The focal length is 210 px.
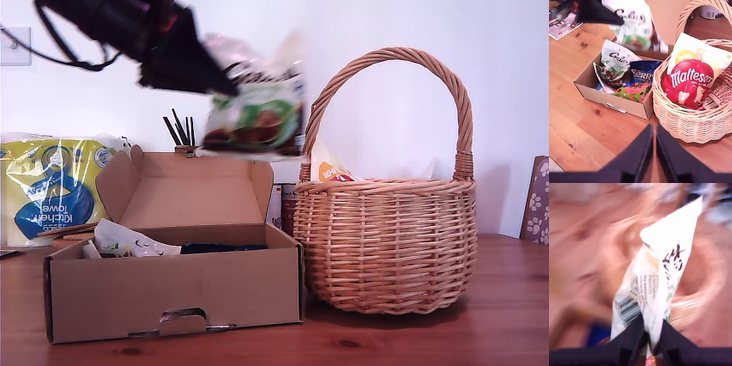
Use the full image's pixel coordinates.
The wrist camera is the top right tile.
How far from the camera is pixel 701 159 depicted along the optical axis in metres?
0.412

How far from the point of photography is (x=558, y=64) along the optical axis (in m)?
0.690

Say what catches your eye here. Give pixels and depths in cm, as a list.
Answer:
- dark blue bag [644,72]: 55.4 cm
- held bag [634,26]: 40.6 cm
- box [618,104]: 49.8 cm
- basket [708,127]: 36.1 cm

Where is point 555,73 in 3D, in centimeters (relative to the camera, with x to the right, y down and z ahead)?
(-26.5, -5.5, 66.2)

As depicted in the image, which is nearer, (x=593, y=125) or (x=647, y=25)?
(x=647, y=25)

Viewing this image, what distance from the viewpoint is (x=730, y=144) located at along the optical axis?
419 millimetres

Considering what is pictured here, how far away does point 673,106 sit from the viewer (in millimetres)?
362

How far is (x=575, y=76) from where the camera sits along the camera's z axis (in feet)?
2.094

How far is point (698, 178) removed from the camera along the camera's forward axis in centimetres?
5.5

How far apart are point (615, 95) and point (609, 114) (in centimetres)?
5.2

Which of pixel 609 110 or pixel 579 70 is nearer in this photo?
pixel 609 110

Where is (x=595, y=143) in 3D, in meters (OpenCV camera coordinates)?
(-0.102, 0.118, 0.480)

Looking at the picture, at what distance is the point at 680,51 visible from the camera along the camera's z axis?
1.354ft

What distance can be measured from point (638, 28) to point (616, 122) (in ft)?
0.752

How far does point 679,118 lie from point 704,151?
113 millimetres

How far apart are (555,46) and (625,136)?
473 millimetres

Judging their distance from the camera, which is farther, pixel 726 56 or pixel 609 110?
pixel 609 110

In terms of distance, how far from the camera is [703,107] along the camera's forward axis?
18.28 inches
